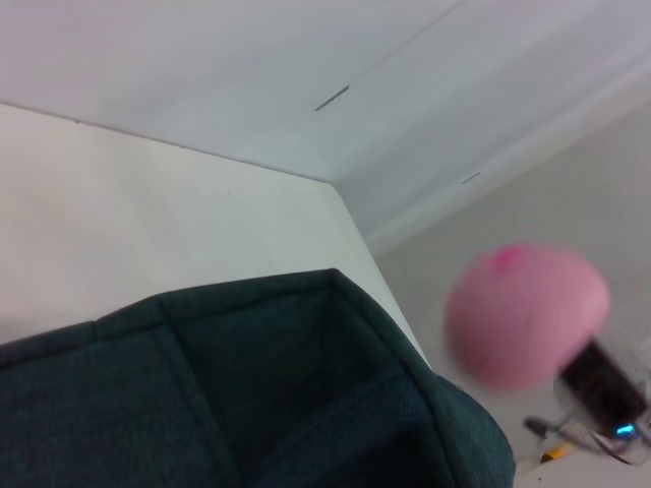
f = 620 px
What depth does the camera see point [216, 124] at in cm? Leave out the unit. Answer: 58.0
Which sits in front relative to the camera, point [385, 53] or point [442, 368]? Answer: point [385, 53]
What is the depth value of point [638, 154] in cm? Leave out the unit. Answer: 132.2
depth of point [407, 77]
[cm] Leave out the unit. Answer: 67.1
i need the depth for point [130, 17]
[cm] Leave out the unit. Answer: 40.0
